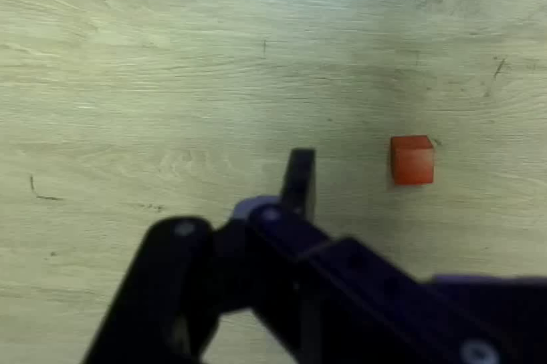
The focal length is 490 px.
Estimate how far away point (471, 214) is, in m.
0.56
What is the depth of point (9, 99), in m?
0.49
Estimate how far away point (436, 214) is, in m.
0.56
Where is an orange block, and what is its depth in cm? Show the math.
Pixel: (410, 145)
Opposite edges: (411, 135), (411, 184)
Span in the image = 184 − 135 = 49 px
Actual span ≈ 5.1 cm
Depth = focal length × actual span ÷ span in the image = 490 × 5.1 ÷ 49 = 51.0 cm
